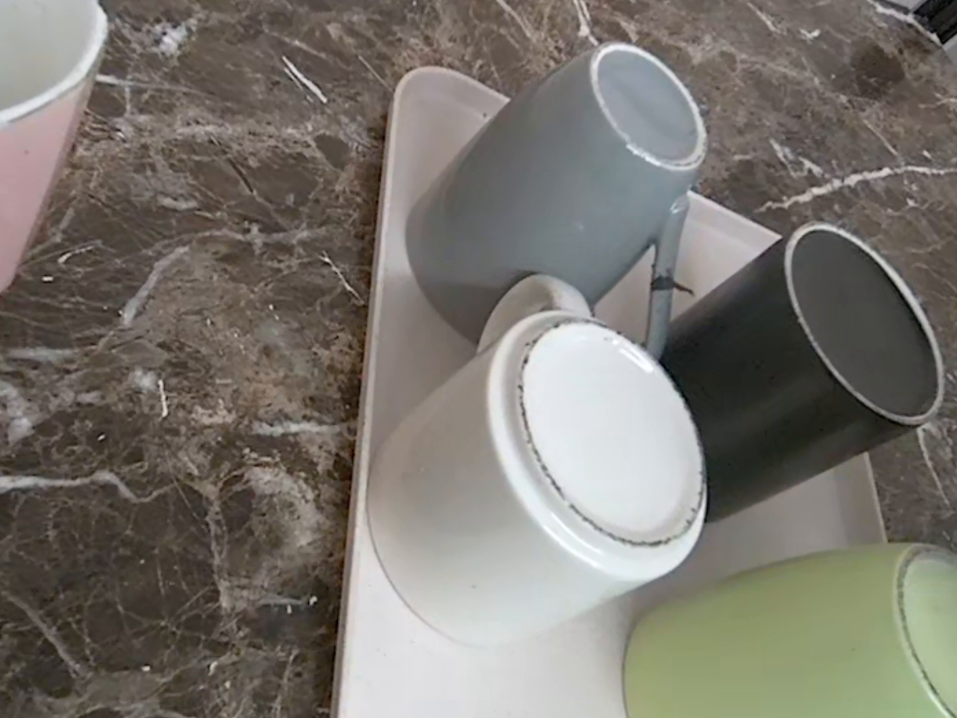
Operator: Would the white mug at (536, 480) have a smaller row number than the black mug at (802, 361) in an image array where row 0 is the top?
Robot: no
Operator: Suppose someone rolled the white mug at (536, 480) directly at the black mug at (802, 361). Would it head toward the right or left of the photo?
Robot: right
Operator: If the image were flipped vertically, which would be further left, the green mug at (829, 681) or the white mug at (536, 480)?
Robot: the white mug
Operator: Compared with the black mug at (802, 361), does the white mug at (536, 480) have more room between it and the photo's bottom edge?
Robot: no
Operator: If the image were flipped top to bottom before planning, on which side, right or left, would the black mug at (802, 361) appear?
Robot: right
